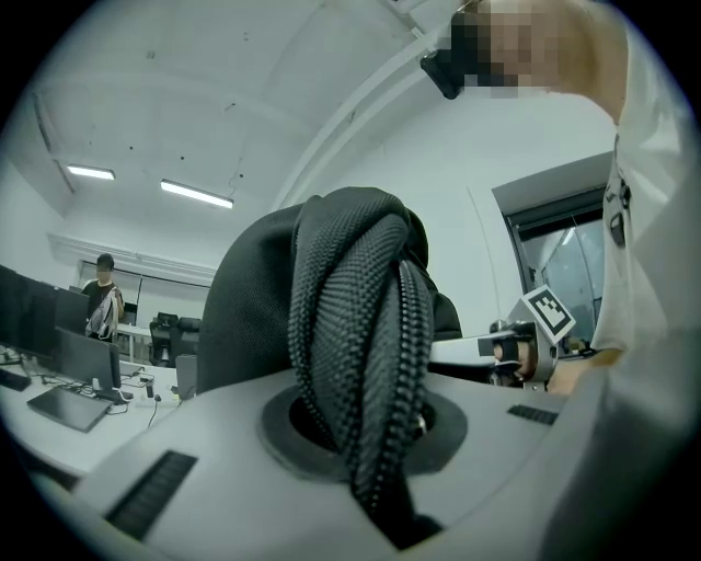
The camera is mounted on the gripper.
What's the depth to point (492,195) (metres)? 0.593
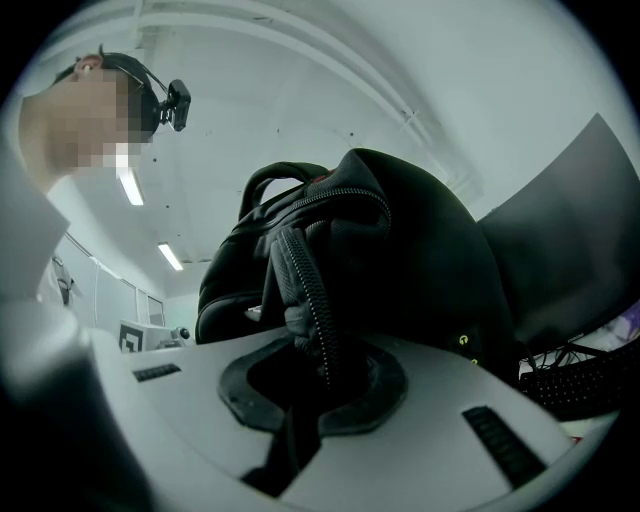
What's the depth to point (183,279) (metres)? 3.071
